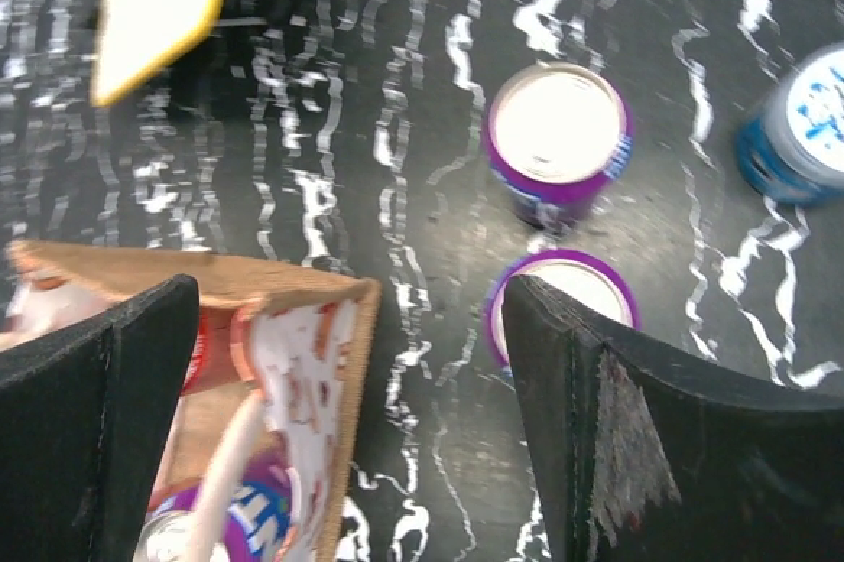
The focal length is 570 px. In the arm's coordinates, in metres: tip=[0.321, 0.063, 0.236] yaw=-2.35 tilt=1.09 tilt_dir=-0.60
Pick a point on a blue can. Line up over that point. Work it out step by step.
Blue can: at (804, 122)
Going straight down, the gripper lands at: (471, 306)
Error right in the image ≈ 0.167 m
Error up in the image ≈ 0.080 m
Image right, in the arm's axes = (cos(yaw), sin(yaw)) = (cos(-2.35), sin(-2.35)) = (-0.703, -0.711)
Image up, in the arm's axes = (-sin(yaw), cos(yaw)) = (0.711, -0.703)
Move = error right × image right + error up × image up = 0.167 × (-0.703, -0.711) + 0.080 × (0.711, -0.703) = (-0.061, -0.175) m
Target = tip + move = (0.321, 0.063) + (-0.061, -0.175) = (0.260, -0.112) m
Length of the move = √((-0.061)² + (-0.175)²) = 0.185 m
Lined up before moving (within 0.02 m)? 0.185 ≥ 0.02, so no
